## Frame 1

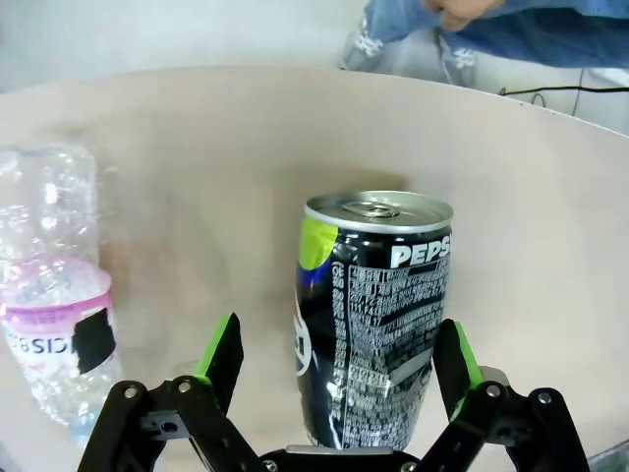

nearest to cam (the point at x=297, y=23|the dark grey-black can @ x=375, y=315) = dark grey-black can @ x=375, y=315
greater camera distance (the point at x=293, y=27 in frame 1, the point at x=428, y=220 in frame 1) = point at x=293, y=27 in frame 1
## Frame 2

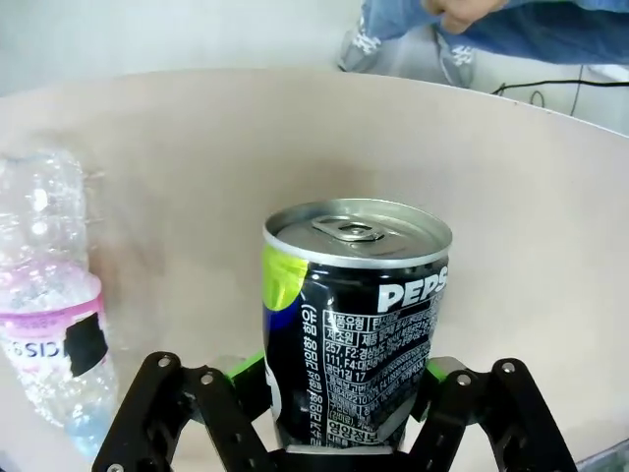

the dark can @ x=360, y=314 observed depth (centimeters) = 8.1
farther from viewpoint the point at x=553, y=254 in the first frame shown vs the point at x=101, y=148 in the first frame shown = point at x=553, y=254 in the first frame shown
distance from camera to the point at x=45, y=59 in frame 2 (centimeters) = 59.2
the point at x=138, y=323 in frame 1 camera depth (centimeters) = 16.2
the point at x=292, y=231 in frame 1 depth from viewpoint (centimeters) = 14.8
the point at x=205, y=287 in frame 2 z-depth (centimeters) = 15.3
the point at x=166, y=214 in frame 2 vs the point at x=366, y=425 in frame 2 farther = point at x=166, y=214 in frame 2
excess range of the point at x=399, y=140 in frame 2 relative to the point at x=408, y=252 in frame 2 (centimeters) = 4.9
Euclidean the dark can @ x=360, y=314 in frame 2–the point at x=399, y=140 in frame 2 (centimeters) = 7.9
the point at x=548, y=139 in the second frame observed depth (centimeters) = 13.1
